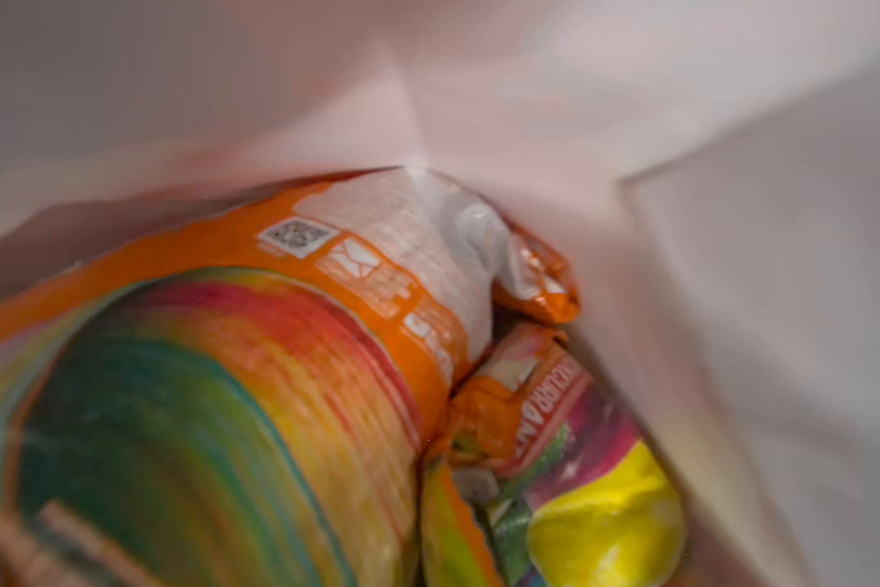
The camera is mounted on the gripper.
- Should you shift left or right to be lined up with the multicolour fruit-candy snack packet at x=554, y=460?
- right
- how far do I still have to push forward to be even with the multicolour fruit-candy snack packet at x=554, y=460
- 0.007 m
